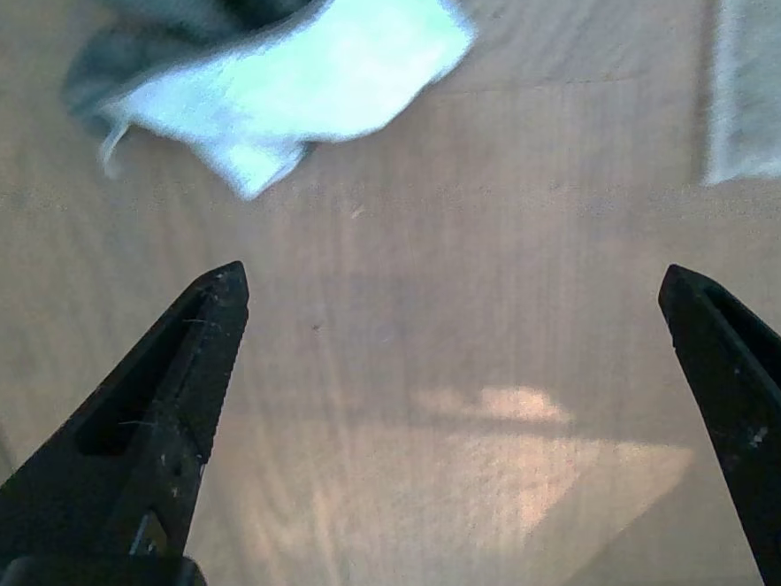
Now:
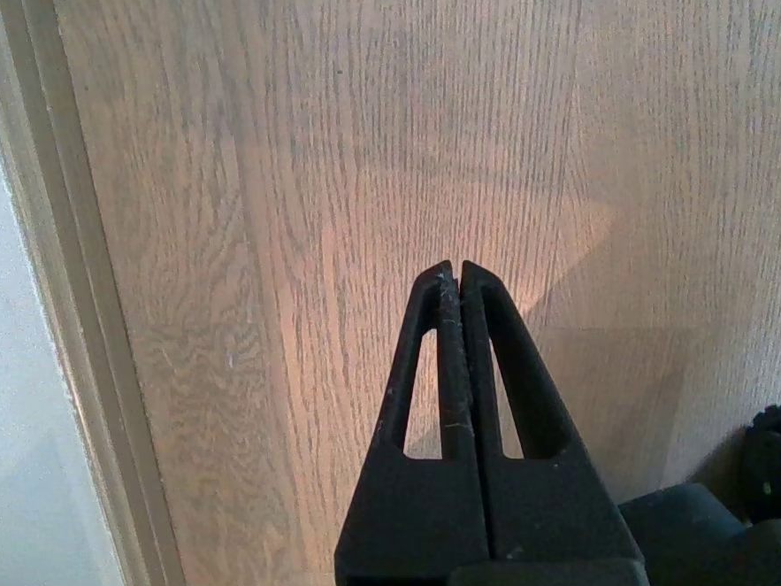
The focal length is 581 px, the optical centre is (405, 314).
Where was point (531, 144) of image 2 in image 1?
[576, 390]
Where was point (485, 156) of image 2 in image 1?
[516, 406]
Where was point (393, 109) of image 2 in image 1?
[391, 362]
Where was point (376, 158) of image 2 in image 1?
[374, 417]
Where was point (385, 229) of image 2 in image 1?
[392, 494]
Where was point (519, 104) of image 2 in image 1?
[559, 345]
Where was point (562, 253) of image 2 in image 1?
[622, 504]
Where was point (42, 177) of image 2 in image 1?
out of view
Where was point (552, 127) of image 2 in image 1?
[603, 368]
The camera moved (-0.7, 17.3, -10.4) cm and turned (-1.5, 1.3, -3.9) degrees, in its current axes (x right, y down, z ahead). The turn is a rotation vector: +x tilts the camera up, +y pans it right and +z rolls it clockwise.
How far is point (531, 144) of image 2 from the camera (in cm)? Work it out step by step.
In image 1: (576, 390)
Lens distortion: small
Without the rotation = (576, 390) rotated by (1.5, -1.3, 3.9) degrees = (556, 385)
Shift in y = 385 − 144 = 241 px
Pixels from centre = 385 − 314 = 71 px
Depth = (focal length × move down − pixels from centre × move ahead) / shift = (581 × 17.3 − 71 × (-10.4)) / 241 = (10051.3 − (-738.4)) / 241 = 10789.7 / 241 = 44.8 cm
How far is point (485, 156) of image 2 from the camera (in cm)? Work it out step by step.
In image 1: (516, 406)
Lens distortion: small
Without the rotation = (516, 406) rotated by (1.5, -1.3, 3.9) degrees = (496, 397)
Shift in y = 397 − 156 = 241 px
Pixels from centre = 397 − 314 = 83 px
Depth = (focal length × move down − pixels from centre × move ahead) / shift = (581 × 17.3 − 83 × (-10.4)) / 241 = (10051.3 − (-863.2)) / 241 = 10914.5 / 241 = 45.3 cm
